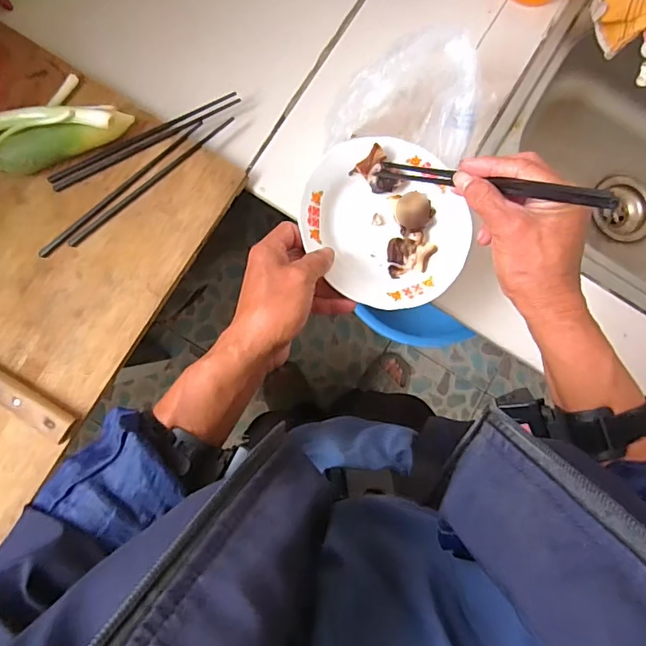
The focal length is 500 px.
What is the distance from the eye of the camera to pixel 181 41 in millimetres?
764

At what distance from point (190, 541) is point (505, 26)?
2.320ft

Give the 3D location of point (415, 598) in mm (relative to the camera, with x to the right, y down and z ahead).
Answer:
(50, 146, 286)

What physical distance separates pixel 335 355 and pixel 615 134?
847mm

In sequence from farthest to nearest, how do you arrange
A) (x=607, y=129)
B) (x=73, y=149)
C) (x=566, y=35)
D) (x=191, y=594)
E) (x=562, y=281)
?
(x=607, y=129), (x=566, y=35), (x=73, y=149), (x=562, y=281), (x=191, y=594)

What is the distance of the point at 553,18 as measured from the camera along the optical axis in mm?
622

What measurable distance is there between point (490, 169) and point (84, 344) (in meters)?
0.471

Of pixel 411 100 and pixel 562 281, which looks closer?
pixel 562 281

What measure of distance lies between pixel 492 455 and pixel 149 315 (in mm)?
452

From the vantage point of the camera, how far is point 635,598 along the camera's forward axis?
165 mm

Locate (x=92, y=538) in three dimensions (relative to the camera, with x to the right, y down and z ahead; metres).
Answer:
(-0.142, 0.131, 0.331)

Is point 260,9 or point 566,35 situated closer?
point 566,35

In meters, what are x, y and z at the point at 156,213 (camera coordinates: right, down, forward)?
(-0.196, -0.132, 0.580)

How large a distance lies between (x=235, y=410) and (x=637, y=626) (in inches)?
11.44

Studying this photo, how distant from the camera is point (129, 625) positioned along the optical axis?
17.5cm

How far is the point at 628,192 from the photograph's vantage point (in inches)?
31.05

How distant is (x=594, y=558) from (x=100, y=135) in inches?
23.47

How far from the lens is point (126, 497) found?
1.129 feet

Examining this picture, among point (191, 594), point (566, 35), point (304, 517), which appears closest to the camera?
point (191, 594)

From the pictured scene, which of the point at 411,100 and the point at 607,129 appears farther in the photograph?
the point at 607,129

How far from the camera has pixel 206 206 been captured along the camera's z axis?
585 mm

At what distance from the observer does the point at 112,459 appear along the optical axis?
353 mm

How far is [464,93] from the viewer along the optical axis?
0.499 m
